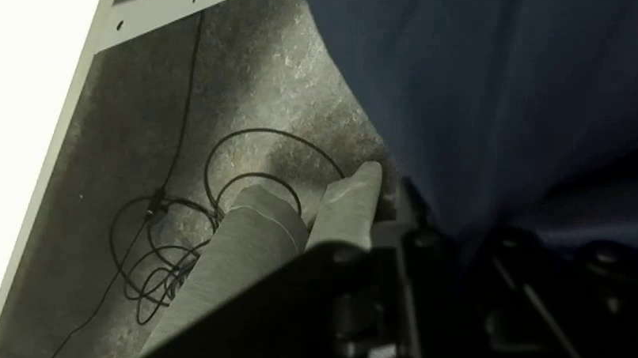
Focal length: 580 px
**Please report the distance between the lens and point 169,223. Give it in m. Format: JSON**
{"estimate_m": 1.58}

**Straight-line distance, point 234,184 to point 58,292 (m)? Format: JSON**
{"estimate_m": 0.75}

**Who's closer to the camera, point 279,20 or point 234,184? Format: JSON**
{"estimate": "point 279,20"}

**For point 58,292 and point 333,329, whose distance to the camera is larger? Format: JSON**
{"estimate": "point 58,292"}

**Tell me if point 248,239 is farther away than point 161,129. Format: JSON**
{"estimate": false}

